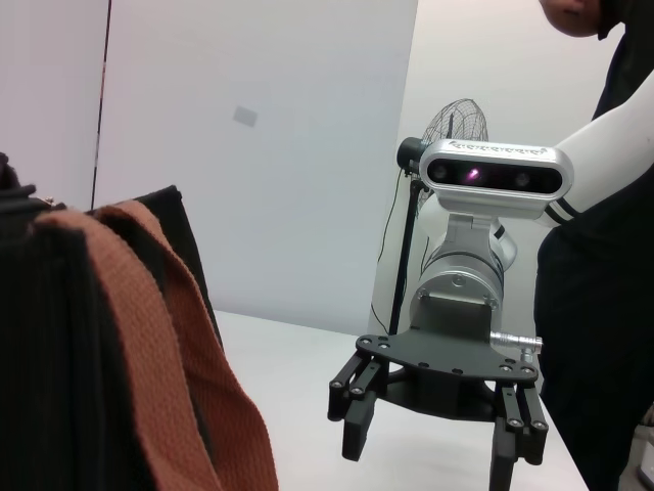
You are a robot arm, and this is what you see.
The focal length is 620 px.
What's the depth to the fan located at (x=455, y=123)?
A: 2.68m B: 1.00m C: 1.64m D: 0.61m
A
Of the spot at (x=381, y=285) and the spot at (x=373, y=150), which has the smaller depth?
A: the spot at (x=373, y=150) B: the spot at (x=381, y=285)
A
how far apart the fan located at (x=455, y=123) and the spot at (x=270, y=108)
A: 1.29m B: 2.00m
B
distance camera the spot at (x=380, y=142)
A: 1.59m B: 0.82m C: 3.11m
B
2m — is the spot at (x=336, y=306) closer than that to the camera?
A: No B: Yes
B
The spot at (x=270, y=108) — depth?
A: 0.83m B: 1.40m
A
Depth to the spot at (x=440, y=96), please.
A: 1.23m B: 1.83m C: 2.70m
C
What's the depth of the spot at (x=439, y=29) in this frame?
A: 0.90m B: 4.59m C: 1.55m D: 2.67m
D
